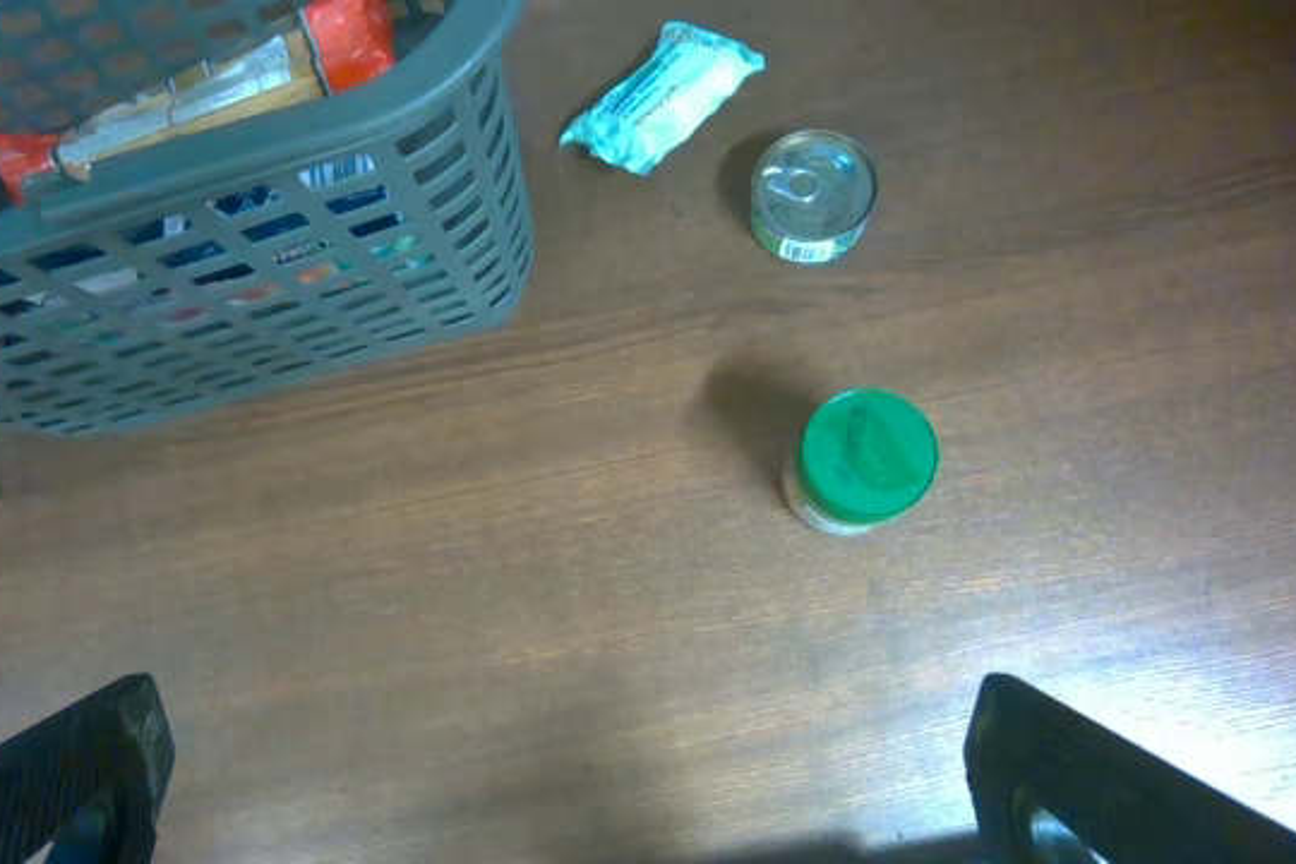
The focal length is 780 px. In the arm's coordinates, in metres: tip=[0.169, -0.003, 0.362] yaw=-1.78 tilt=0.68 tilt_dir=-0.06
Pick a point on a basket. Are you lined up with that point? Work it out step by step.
Basket: pixel (294, 243)
Going straight down, the gripper lands at: (652, 641)
Offset right in the image ≈ -0.135 m
Offset up in the image ≈ 0.158 m
Image right, in the arm's axes = (cos(yaw), sin(yaw)) = (cos(-1.78), sin(-1.78)) = (-0.208, -0.978)
Image up, in the arm's axes = (-sin(yaw), cos(yaw)) = (0.978, -0.208)
Move = offset right · image right + offset up · image up = -0.135 · (-0.208, -0.978) + 0.158 · (0.978, -0.208) = (0.183, 0.099) m
Target = tip + move = (0.169, -0.003) + (0.183, 0.099) = (0.352, 0.096) m
Distance to move = √(0.183² + 0.099²) = 0.208 m
Lined up (within 0.02 m)? 0.208 ≥ 0.02, so no
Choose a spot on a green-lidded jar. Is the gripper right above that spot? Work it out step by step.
Green-lidded jar: pixel (862, 464)
Going straight down, the gripper lands at: (652, 641)
Offset right in the image ≈ 0.107 m
Offset up in the image ≈ 0.087 m
Image right, in the arm's axes = (cos(yaw), sin(yaw)) = (cos(-1.78), sin(-1.78)) = (-0.208, -0.978)
Image up, in the arm's axes = (-sin(yaw), cos(yaw)) = (0.978, -0.208)
Move = offset right · image right + offset up · image up = 0.107 · (-0.208, -0.978) + 0.087 · (0.978, -0.208) = (0.063, -0.123) m
Target = tip + move = (0.169, -0.003) + (0.063, -0.123) = (0.232, -0.126) m
Distance to move = √(0.063² + (-0.123)²) = 0.138 m
Lined up (within 0.02 m)? 0.138 ≥ 0.02, so no
